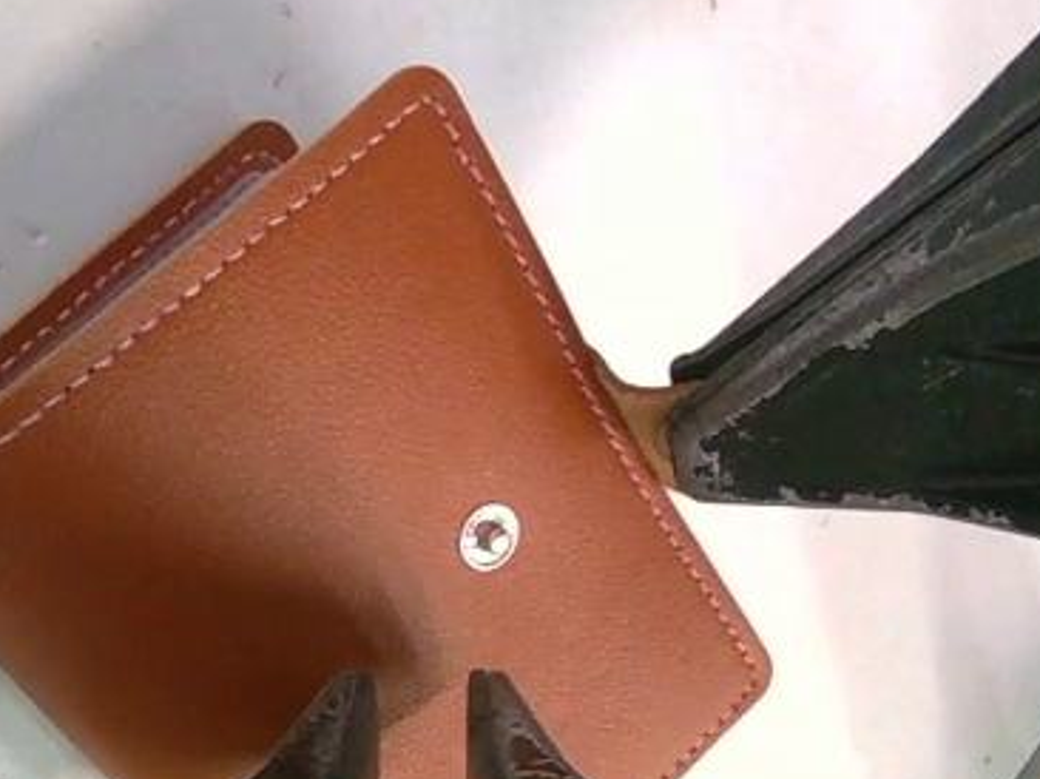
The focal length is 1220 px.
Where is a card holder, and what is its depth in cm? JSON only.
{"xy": [277, 473], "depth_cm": 13.6}
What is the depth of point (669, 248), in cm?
21.5
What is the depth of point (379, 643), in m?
0.15
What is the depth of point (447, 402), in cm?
14.5
